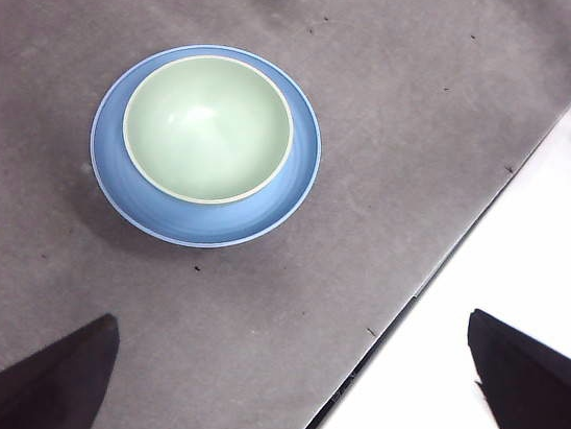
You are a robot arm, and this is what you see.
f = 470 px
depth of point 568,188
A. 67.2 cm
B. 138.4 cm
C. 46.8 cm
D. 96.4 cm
C. 46.8 cm
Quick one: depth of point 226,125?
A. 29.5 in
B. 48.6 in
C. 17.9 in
C. 17.9 in
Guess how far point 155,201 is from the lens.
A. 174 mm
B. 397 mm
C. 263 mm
B. 397 mm
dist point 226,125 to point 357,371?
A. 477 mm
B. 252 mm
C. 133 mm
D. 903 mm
B. 252 mm
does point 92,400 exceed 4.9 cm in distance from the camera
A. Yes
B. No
A. Yes
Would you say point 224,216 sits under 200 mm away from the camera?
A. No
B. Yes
A. No
